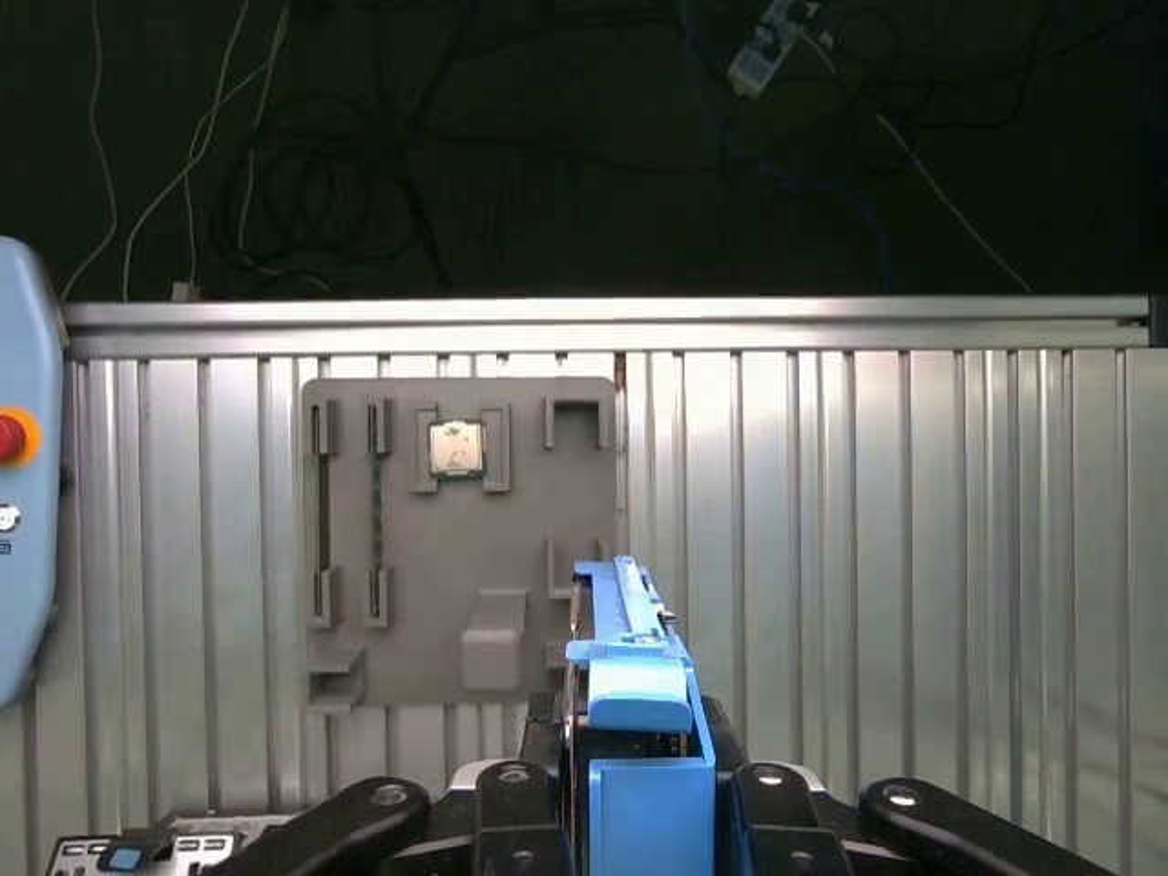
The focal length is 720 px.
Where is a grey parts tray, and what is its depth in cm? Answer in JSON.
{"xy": [457, 493], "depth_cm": 47.8}
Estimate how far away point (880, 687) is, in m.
0.506
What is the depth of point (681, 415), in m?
0.499
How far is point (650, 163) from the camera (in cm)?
133.4
